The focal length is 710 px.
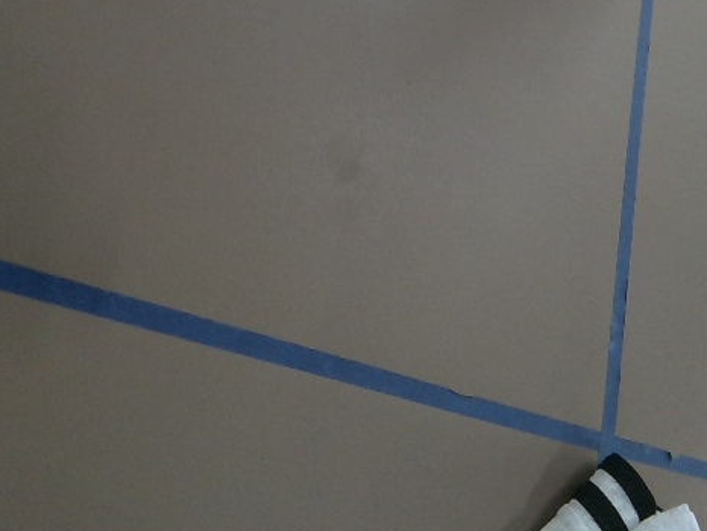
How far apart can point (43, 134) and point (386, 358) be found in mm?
165

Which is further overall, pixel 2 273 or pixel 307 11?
pixel 307 11

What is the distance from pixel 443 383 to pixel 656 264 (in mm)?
164

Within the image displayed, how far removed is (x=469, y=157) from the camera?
34.8cm

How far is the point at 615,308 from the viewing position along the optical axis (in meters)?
0.384

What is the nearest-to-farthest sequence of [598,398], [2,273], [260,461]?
[2,273]
[260,461]
[598,398]

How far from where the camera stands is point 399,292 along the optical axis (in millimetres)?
317

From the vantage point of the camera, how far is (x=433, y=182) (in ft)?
1.100

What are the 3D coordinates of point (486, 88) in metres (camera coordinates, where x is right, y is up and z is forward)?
(0.068, 0.091, 0.359)

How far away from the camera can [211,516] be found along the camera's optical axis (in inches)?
10.40

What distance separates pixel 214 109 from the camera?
11.30 inches

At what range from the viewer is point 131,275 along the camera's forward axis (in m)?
0.261

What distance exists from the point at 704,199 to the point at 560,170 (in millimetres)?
120

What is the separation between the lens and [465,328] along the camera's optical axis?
333mm

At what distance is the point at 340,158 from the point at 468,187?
0.071 metres

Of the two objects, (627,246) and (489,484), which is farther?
(627,246)

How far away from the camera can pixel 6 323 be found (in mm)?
240

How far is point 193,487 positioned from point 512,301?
175 mm

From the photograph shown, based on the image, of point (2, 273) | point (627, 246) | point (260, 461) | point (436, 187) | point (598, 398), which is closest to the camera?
point (2, 273)

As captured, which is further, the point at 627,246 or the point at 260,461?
the point at 627,246

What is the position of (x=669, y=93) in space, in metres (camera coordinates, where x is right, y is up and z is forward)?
(0.195, 0.106, 0.433)

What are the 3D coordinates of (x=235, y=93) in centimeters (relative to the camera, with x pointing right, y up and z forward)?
(-4.9, 7.2, 29.3)

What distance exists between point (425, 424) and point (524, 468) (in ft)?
0.200
